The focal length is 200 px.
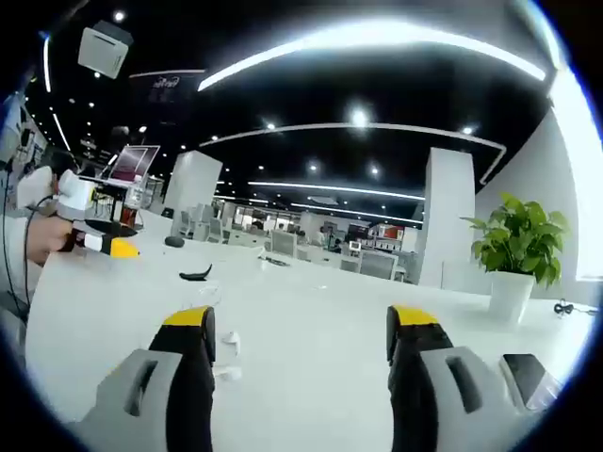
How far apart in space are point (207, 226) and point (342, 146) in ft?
10.278

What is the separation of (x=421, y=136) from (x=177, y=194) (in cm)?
531.1

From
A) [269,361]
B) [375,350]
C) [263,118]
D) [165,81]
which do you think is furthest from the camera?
[263,118]

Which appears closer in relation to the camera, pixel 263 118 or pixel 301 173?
pixel 263 118

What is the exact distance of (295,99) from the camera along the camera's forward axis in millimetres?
2629

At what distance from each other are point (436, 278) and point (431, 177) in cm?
132.6

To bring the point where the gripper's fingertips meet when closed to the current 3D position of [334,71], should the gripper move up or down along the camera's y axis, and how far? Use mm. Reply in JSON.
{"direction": "up", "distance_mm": 2024}

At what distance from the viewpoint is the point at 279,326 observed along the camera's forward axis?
26.9cm

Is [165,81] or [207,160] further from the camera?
[207,160]

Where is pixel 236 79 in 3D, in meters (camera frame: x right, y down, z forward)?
(-0.964, -2.199, 2.309)

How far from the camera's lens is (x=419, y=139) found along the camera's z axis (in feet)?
8.881

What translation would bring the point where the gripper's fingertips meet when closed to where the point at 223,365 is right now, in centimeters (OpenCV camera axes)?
(-8.5, 8.1, 1.5)

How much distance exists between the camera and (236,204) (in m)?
5.501

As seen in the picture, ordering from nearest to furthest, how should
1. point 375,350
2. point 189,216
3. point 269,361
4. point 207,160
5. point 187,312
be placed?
point 187,312 → point 269,361 → point 375,350 → point 189,216 → point 207,160

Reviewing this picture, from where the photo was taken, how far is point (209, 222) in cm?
376.2

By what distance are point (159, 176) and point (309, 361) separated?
6416 millimetres

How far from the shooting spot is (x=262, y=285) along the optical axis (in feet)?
1.480

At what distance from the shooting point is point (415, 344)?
65 mm

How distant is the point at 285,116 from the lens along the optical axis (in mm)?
3061

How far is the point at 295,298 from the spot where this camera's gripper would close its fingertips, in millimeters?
320

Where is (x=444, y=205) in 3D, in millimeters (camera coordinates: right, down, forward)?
(1855, -234, 2054)

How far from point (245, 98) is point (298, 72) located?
1.078 metres

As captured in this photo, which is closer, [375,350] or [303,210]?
[375,350]

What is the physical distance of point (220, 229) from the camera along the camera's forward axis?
3504mm

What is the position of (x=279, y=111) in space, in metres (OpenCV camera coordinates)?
(-0.357, -1.915, 2.971)

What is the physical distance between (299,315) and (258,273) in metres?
0.271

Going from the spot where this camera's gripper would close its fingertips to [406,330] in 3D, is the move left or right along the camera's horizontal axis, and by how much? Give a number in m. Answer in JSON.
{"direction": "right", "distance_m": 0.041}
